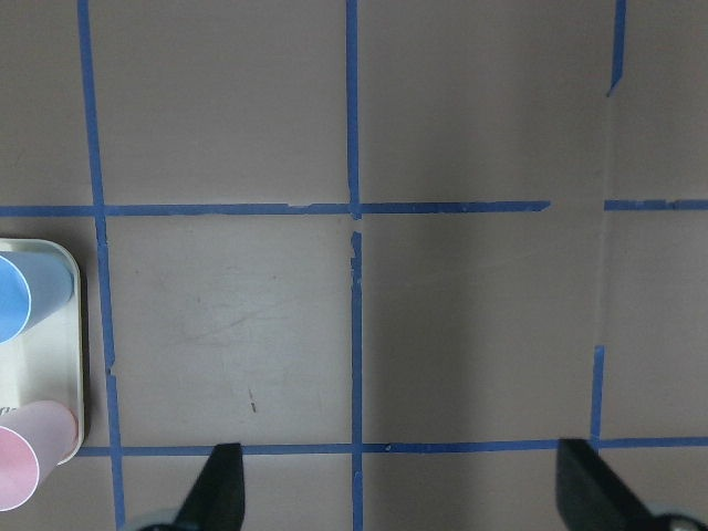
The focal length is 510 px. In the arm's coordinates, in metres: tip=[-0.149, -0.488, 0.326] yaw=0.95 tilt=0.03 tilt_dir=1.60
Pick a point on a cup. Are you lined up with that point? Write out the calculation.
Cup: at (40, 431)
Spot straight below the gripper: (364, 293)
Gap right in the picture ≈ -0.289 m
Gap up in the picture ≈ -0.107 m
Picture right, in the arm's axes = (cos(yaw), sin(yaw)) = (cos(0.95), sin(0.95)) = (0.582, 0.813)
Picture up, in the arm's axes = (-sin(yaw), cos(yaw)) = (-0.813, 0.582)
Move = gap right × picture right + gap up × picture up = -0.289 × (0.582, 0.813) + (-0.107) × (-0.813, 0.582) = (-0.081, -0.297) m
Goal = tip + move = (-0.149, -0.488) + (-0.081, -0.297) = (-0.230, -0.785) m
Length of the move = √((-0.081)² + (-0.297)²) = 0.308 m
Lined up (within 0.02 m)? 0.308 ≥ 0.02, so no
